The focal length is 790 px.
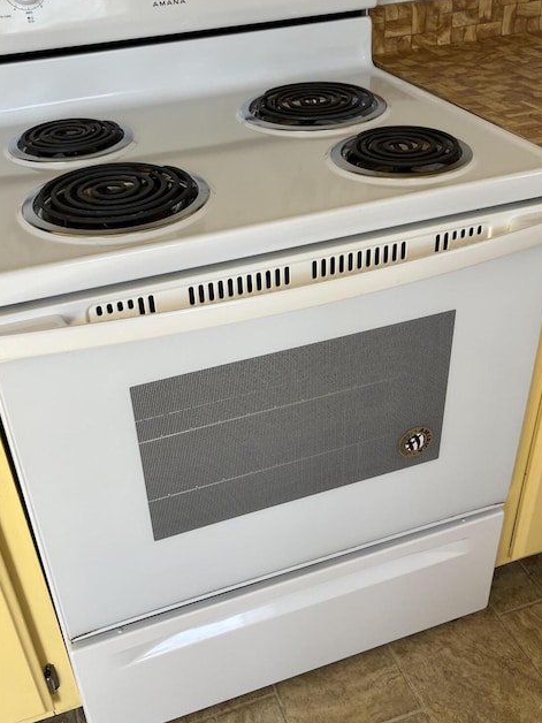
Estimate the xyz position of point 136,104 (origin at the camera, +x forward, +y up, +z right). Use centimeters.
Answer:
(137, 45, -24)

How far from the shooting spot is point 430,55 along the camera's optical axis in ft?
5.17

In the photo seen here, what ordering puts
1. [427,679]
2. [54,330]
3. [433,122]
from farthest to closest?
[427,679] → [433,122] → [54,330]

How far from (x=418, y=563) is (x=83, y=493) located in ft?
2.07

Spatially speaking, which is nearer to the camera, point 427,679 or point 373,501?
point 373,501

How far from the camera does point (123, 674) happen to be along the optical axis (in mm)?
1243

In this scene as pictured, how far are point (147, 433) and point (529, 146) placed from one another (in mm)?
664

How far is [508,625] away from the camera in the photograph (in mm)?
1571

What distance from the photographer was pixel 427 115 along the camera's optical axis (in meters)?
1.25

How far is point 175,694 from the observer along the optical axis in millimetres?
1319

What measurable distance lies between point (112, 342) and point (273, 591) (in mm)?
566

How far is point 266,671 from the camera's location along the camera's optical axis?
1.38m

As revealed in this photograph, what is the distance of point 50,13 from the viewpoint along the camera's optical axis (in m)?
1.24

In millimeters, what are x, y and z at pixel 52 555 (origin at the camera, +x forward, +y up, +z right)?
(1078, -263, -298)

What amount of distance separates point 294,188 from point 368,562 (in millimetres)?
636

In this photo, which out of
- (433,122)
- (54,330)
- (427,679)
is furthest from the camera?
(427,679)

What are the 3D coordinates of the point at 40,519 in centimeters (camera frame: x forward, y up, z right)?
(104, -21, -30)

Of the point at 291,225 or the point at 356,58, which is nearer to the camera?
the point at 291,225

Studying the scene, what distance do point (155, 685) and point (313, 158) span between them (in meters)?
0.86

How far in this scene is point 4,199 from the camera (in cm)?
105

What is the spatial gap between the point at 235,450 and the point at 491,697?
74cm

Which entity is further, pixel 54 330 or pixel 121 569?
pixel 121 569

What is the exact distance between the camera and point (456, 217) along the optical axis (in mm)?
1045
